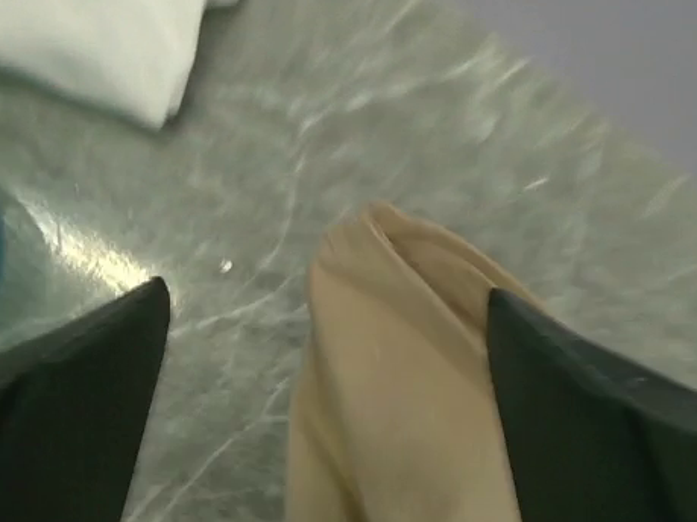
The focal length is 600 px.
Prompt: Camera distance of pixel x=79, y=131?
1: 70.4 centimeters
2: 133.2 centimeters
3: 37.2 centimeters
Response: 3

Prompt: Tell me how far into the scene pixel x=553, y=152 sits, measured from the camera.
1: 74.7 centimeters
2: 47.8 centimeters
3: 116.6 centimeters
4: 30.6 centimeters
Response: 2

Prompt: What's the z-distance of pixel x=650, y=20 from the camera?
1: 24.3 centimeters
2: 14.9 centimeters
3: 64.7 centimeters
4: 39.7 centimeters
Response: 4

Prompt: Pixel x=518, y=196 is how far from the camera?
1: 46.3 centimeters
2: 94.0 centimeters
Response: 1

Prompt: Camera-to-pixel x=674, y=155 range?
1: 50.4 centimeters
2: 216.8 centimeters
3: 104.6 centimeters
4: 24.3 centimeters
Response: 1

Prompt: What is the distance between the camera and pixel x=542, y=490?
1: 35.2 centimeters
2: 10.8 centimeters
3: 19.5 centimeters
4: 63.3 centimeters
Response: 2

Prompt: Pixel x=199, y=317 is how far from the camera?
1: 20.0 centimeters
2: 38.1 centimeters
Response: 2

Prompt: Tell me how far it is between pixel x=79, y=131 and pixel x=518, y=196.
1: 16.6 centimeters
2: 31.9 centimeters
3: 61.3 centimeters
Response: 2

